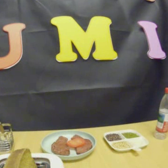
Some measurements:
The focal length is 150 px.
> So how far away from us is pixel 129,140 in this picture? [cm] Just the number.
53.9
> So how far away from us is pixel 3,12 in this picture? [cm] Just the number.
69.7
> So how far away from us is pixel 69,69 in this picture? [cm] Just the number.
79.5
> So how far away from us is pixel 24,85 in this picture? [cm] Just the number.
72.9
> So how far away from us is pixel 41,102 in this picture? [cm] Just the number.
75.3
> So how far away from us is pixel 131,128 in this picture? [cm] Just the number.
67.3
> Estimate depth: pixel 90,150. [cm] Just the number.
43.4
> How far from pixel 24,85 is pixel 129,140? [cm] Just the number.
58.4
